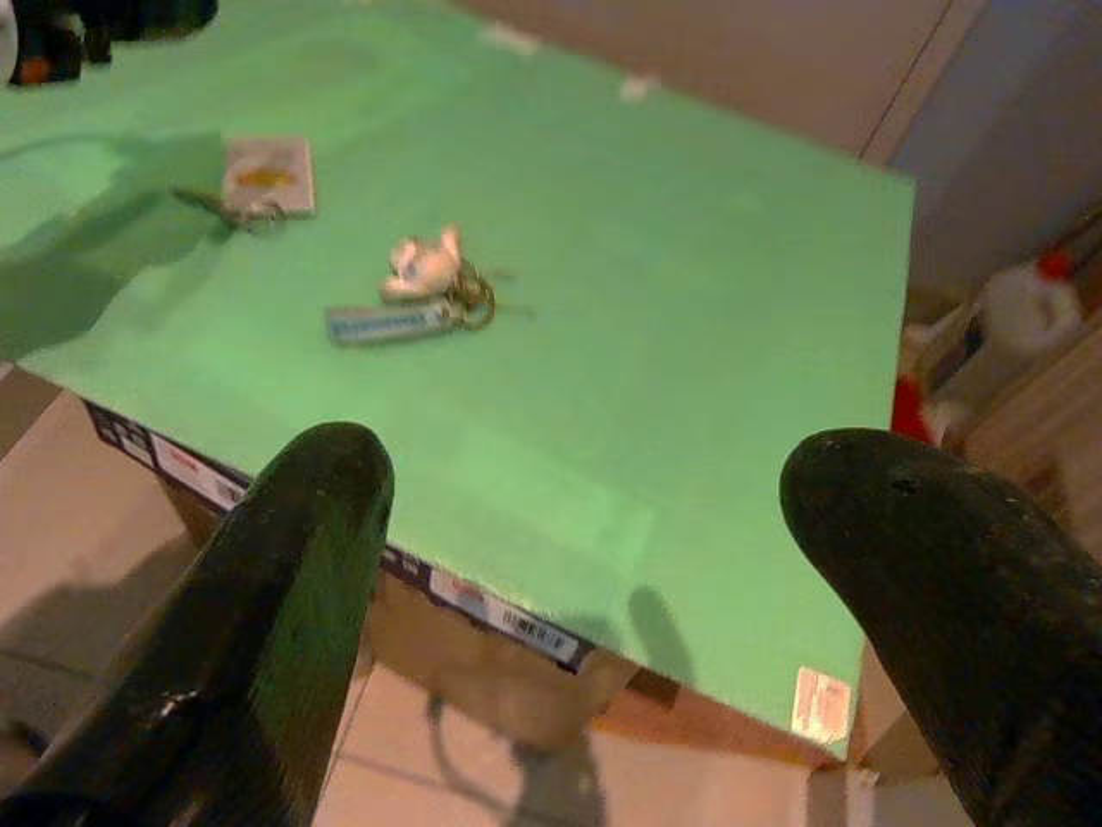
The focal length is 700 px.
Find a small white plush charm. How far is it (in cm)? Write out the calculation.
Pixel: (422, 267)
Edges: (390, 271), (460, 257)
Span in pixels = √((460 − 390)² + (271 − 257)²) = 71 px
Real span ≈ 3.9 cm
Distance from the camera = focal length × real span ÷ span in pixels = 700 × 3.9 ÷ 71 = 38.5 cm
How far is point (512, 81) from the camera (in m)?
0.554
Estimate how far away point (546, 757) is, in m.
0.773
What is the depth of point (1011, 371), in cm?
92.8
